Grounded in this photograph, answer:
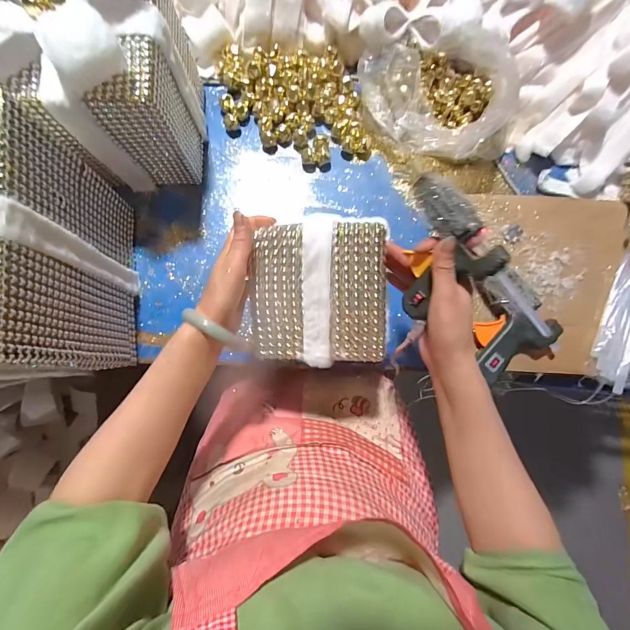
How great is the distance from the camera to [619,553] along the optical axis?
1.161 m

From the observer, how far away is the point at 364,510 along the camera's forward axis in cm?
36.0

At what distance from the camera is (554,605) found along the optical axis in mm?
280

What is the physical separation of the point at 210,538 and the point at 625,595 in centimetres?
153.7

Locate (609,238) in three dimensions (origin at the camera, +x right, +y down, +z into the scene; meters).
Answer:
(0.493, -0.127, 0.570)

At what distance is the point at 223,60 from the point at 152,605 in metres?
0.736

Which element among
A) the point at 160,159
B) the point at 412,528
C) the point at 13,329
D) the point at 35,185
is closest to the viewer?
the point at 13,329

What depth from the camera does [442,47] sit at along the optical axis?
532mm

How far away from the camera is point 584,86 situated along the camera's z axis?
0.520m

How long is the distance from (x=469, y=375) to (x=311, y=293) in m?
0.176

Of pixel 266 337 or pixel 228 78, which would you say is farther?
pixel 228 78

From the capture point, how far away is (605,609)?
114.4cm

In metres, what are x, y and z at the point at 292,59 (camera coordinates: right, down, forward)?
(-0.038, -0.426, 0.568)

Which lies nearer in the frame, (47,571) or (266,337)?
(47,571)

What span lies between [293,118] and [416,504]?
62.0 centimetres

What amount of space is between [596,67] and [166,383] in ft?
2.432

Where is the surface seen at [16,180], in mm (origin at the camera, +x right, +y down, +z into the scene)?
(-282, -127, 321)

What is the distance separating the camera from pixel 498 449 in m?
0.333

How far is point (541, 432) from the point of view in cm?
128.1

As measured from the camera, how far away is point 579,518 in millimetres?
1206

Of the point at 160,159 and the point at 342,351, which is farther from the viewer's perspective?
the point at 160,159

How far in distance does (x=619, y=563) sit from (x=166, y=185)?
1764 mm

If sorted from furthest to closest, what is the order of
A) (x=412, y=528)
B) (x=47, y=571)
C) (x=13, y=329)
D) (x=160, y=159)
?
(x=160, y=159)
(x=412, y=528)
(x=13, y=329)
(x=47, y=571)
